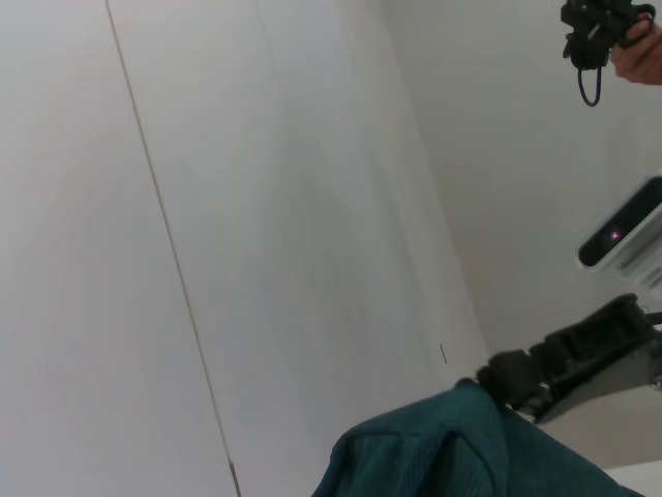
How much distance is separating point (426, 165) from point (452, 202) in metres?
0.120

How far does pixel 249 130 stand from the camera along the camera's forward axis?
84.3cm

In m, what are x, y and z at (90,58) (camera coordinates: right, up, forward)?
(-0.225, 0.186, 0.614)

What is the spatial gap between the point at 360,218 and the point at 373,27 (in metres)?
0.699

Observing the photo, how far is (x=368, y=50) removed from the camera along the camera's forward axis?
1480 millimetres

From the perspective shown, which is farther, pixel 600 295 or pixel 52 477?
pixel 600 295

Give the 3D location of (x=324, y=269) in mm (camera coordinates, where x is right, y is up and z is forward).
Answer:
(0, -26, 914)

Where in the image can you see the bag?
[445, 456]

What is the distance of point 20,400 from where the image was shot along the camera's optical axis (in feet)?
1.447

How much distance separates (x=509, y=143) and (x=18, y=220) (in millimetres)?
1343

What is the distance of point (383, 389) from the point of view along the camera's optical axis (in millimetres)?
969

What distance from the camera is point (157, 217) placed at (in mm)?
625

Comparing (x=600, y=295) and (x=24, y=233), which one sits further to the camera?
(x=600, y=295)

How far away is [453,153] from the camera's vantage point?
1.658 m

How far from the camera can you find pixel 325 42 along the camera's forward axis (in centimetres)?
122.2

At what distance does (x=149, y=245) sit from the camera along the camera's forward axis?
602mm

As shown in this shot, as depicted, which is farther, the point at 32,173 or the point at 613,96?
the point at 613,96

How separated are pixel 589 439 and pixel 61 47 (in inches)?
56.54
